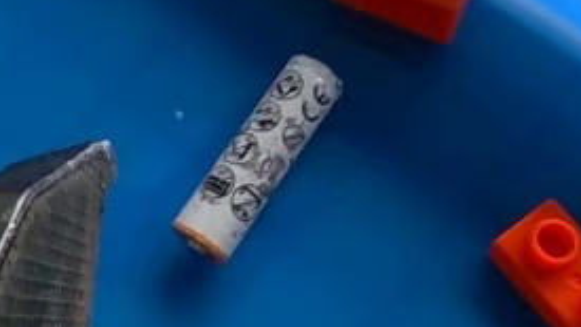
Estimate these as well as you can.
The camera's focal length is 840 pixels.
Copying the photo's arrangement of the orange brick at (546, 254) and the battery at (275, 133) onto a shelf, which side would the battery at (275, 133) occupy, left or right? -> left
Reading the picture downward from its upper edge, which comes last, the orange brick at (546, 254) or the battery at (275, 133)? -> the orange brick
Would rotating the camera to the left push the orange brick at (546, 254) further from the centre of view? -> yes
